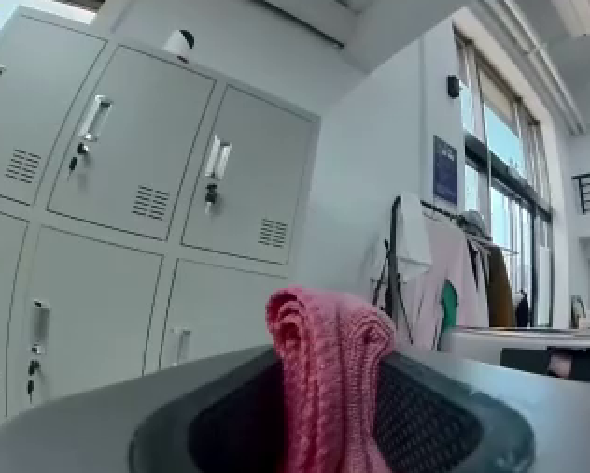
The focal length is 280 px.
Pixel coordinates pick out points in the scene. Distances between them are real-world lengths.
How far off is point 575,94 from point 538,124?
3.158ft

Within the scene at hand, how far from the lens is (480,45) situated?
9.780 feet

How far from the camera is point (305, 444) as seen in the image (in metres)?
0.083

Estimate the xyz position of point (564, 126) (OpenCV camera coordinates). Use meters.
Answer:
(5.598, -2.201, 4.083)

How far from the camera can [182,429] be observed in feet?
0.173

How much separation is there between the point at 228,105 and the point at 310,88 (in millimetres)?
813

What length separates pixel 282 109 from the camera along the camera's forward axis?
73.2cm

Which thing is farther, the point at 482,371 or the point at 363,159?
the point at 363,159

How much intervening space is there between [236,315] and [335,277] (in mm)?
733

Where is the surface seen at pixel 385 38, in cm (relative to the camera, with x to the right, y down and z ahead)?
(46.5, -104.6, 123.1)

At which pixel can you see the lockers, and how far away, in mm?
(94, 240), 521 mm

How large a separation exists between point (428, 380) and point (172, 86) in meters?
0.739

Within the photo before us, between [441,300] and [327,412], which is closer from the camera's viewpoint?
[327,412]

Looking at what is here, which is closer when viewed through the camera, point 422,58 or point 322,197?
point 322,197

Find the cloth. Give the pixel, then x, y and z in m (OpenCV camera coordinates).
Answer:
(327,399), at (0.009, 0.049, 0.080)

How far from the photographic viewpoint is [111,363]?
516 millimetres

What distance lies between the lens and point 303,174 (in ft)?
2.463

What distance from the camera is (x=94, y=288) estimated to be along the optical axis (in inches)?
20.27

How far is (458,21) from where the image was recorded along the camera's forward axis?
271.8cm
